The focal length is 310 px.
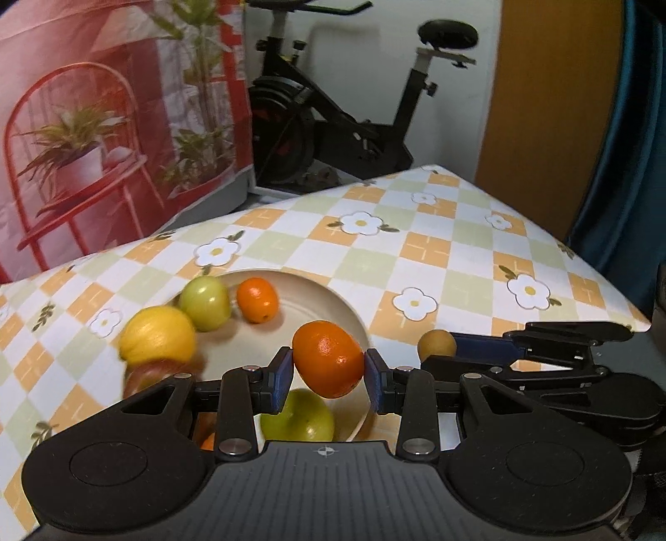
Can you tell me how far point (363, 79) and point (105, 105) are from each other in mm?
1048

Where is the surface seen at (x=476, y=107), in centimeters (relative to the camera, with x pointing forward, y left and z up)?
(104.9, -63.1, 73.0)

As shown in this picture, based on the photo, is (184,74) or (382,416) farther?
(184,74)

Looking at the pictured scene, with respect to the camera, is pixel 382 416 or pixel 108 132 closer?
pixel 382 416

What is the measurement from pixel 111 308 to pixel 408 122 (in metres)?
1.053

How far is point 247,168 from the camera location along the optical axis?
122.3 centimetres

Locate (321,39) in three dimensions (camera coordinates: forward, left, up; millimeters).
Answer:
(1106, 23, 1101)

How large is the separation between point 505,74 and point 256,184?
1134 millimetres

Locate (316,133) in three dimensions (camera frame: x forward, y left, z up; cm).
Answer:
(118.0, 4.1, 60.8)

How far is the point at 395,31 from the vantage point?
0.957 m

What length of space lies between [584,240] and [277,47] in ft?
4.123

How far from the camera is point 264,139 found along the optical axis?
123.1 cm

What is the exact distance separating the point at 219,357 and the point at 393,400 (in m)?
0.182

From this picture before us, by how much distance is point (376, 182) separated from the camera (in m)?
0.487

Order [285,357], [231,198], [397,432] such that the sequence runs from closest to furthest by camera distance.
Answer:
[285,357] → [397,432] → [231,198]

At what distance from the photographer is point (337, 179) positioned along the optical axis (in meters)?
1.355

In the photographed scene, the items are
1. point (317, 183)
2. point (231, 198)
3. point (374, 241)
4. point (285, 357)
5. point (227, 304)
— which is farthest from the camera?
point (317, 183)

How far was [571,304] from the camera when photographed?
27.3 cm

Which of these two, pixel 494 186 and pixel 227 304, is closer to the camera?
pixel 227 304

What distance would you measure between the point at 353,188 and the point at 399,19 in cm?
106.2

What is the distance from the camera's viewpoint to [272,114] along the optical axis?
1.142 metres

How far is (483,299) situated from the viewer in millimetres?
289

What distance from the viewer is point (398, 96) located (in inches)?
45.28
